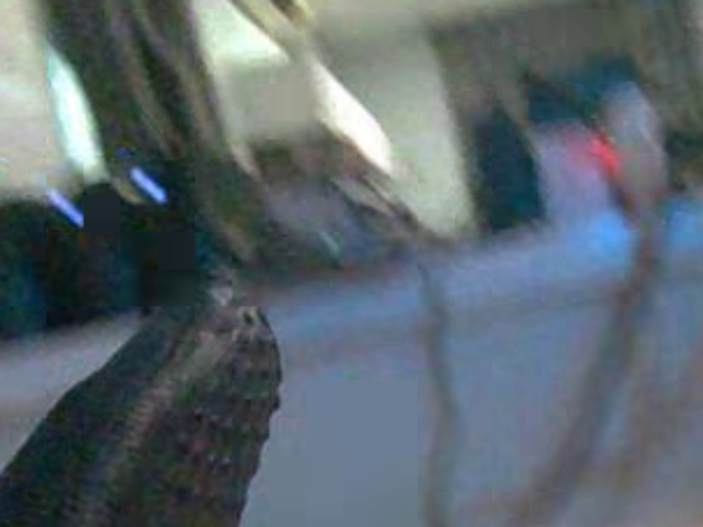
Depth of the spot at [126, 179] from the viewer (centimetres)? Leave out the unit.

64.4

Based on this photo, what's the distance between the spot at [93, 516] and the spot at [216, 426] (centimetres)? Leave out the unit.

2.0

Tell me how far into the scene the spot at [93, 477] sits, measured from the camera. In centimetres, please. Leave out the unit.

7.0

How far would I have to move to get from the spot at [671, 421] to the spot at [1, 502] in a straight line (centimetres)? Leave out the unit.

50.2

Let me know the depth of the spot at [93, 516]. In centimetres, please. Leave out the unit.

6.7

